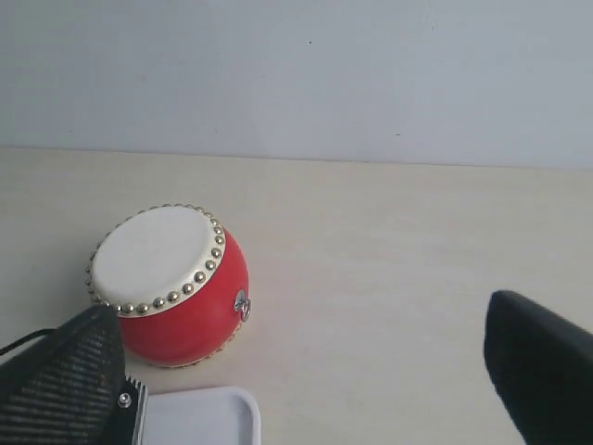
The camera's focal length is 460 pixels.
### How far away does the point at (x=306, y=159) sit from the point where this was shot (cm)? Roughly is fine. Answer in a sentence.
The point at (x=306, y=159) appears at a camera distance of 63 cm.

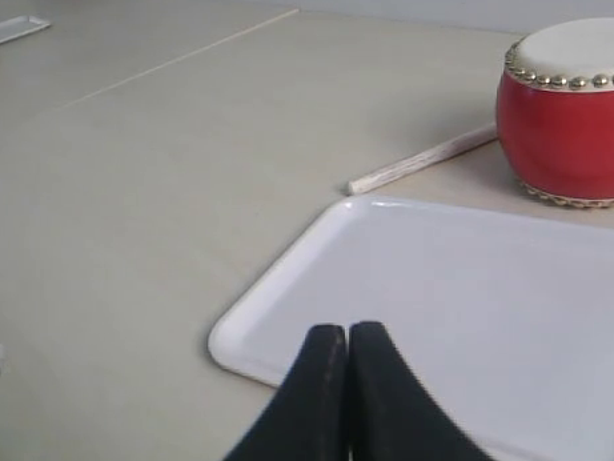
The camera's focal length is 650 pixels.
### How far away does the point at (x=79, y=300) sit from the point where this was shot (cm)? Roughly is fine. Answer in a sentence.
The point at (x=79, y=300) appears at a camera distance of 50 cm.

